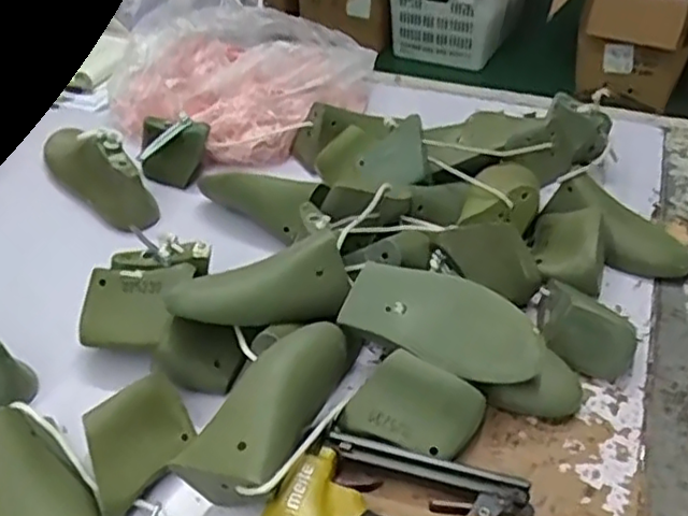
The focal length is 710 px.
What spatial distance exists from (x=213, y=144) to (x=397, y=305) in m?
0.43

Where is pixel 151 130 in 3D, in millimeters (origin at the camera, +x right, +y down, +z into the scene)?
(-253, -167, 934)

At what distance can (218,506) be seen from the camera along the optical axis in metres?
0.58

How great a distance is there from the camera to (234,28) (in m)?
1.15

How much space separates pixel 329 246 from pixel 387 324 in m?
0.09

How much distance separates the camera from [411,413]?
24.04 inches

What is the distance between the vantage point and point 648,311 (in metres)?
0.75

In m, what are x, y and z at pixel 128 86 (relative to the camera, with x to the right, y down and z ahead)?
(-0.321, -0.255, 1.062)

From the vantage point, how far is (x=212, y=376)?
666 millimetres

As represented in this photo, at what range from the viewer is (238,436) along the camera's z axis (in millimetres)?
547

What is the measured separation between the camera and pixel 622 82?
8.815ft

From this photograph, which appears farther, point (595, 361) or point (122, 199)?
point (122, 199)

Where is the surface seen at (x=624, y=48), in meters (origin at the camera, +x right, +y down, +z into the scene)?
(1.028, -0.767, 2.618)

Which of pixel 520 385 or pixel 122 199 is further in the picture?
pixel 122 199

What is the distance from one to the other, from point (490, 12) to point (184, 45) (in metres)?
1.97

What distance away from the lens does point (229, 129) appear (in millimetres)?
963

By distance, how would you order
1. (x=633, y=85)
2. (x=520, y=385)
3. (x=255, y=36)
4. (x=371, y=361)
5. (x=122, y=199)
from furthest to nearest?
(x=633, y=85) > (x=255, y=36) > (x=122, y=199) > (x=371, y=361) > (x=520, y=385)

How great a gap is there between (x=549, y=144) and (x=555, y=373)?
1.236 feet

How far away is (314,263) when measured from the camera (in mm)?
659

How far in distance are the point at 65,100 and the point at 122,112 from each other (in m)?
0.17

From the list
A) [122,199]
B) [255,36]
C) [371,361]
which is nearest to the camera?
[371,361]

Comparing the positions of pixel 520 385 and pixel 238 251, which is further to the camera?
pixel 238 251

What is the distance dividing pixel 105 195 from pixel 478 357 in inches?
19.83
